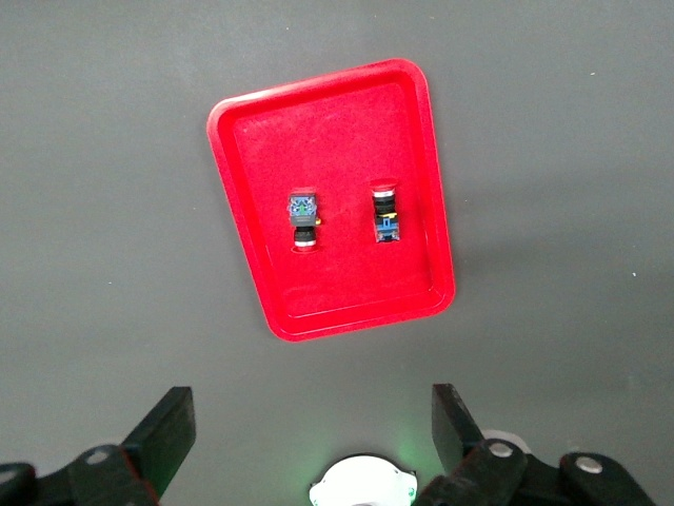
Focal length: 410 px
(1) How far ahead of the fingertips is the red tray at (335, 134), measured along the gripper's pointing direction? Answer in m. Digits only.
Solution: 0.366
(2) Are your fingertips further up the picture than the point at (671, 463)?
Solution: yes
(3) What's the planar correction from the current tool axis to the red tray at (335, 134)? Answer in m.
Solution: right: 0.004, then up: 0.185
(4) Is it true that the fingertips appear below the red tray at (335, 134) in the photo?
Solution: yes
